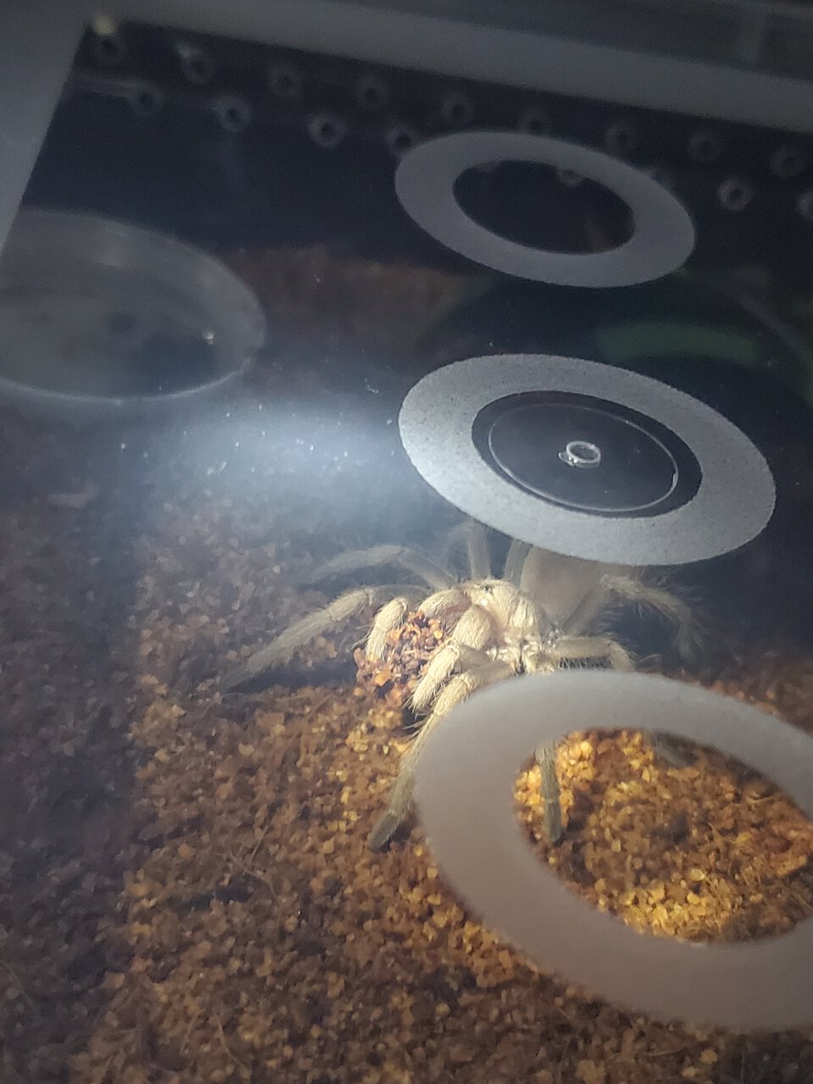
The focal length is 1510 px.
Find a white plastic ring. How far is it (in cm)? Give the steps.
Pixel: (577, 530)
Endpoints: (399, 417), (770, 511)
Size in pixels = sqrt((770 - 399)^2 + (511 - 417)^2) = 383 px
Actual size ≈ 7.4 cm
Distance from the camera = focal length * actual size / size in pixels = 1510 * 7.4 / 383 = 29.2 cm
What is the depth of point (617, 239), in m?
0.338
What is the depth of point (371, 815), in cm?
24.2
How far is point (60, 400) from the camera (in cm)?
28.4
